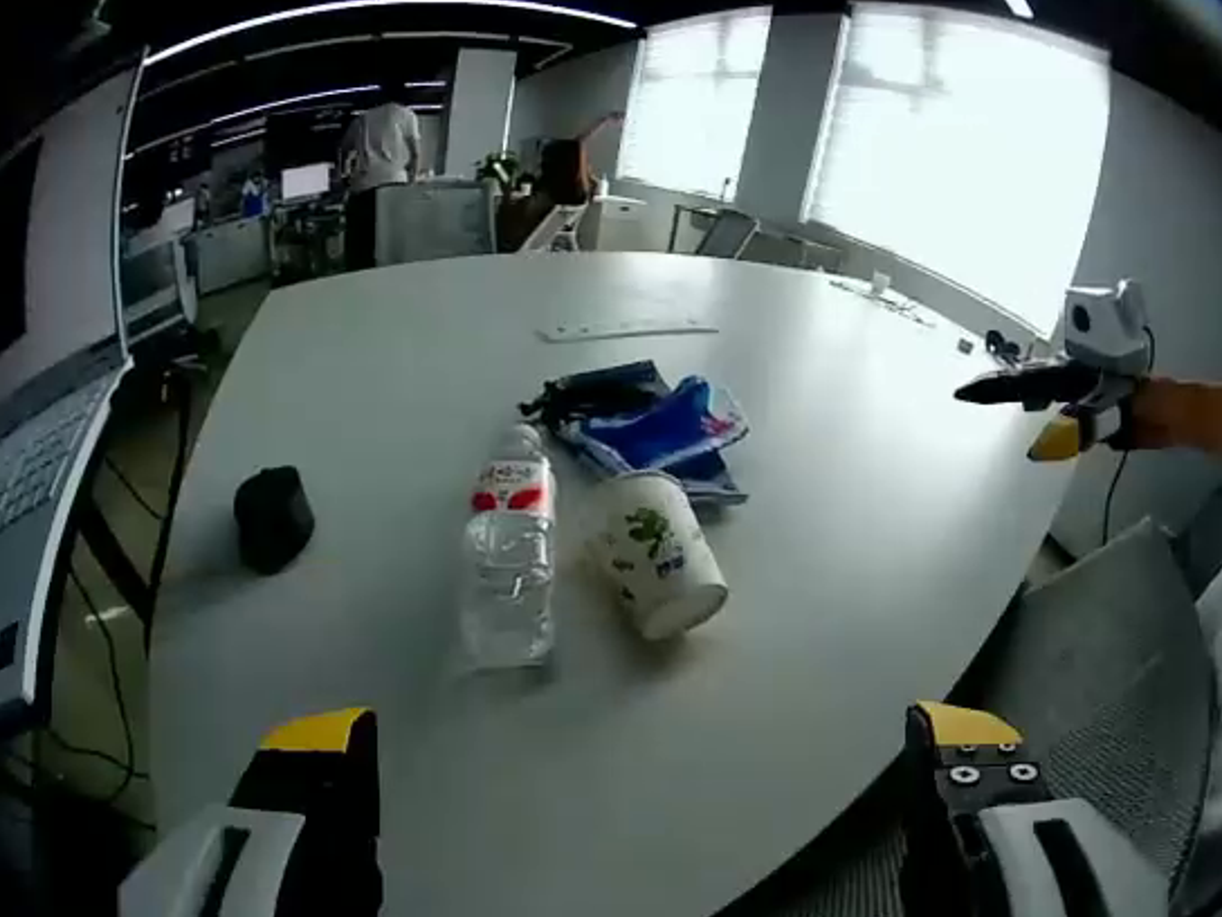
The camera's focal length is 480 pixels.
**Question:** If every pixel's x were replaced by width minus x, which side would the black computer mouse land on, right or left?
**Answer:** right

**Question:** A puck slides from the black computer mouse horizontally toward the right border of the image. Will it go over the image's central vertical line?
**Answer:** yes

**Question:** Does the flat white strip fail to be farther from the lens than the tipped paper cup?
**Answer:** no

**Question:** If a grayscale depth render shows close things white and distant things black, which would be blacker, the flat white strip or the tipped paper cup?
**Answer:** the flat white strip

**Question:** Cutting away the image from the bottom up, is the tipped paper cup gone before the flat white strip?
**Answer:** yes

